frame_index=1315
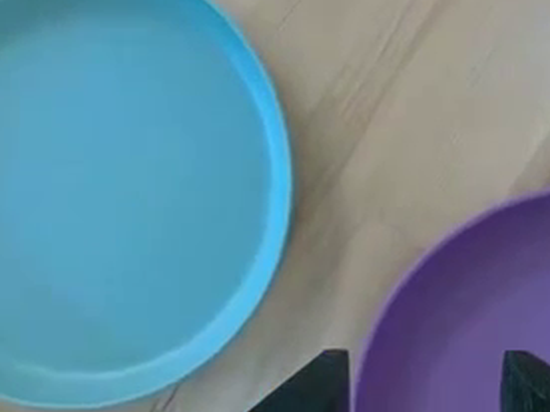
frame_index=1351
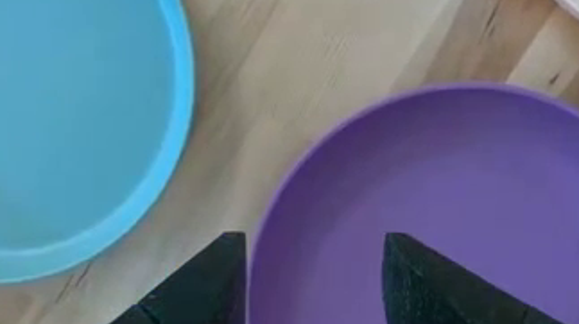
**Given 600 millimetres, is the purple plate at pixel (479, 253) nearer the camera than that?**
yes

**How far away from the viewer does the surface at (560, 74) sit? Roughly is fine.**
It's about 279 millimetres away.

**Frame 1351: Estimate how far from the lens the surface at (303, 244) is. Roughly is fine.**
It's 271 millimetres away.

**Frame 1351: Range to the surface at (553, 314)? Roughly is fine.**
The camera is 286 millimetres from the surface at (553, 314).

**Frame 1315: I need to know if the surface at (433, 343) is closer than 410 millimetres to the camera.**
yes

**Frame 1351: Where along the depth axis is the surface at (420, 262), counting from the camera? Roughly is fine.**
I'd say 91 millimetres.

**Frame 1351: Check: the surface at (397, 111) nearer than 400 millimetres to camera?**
yes

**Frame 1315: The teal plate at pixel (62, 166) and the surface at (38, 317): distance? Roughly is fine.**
Straight line: 66 millimetres.

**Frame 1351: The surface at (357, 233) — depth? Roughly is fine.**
Roughly 279 millimetres from the viewpoint.

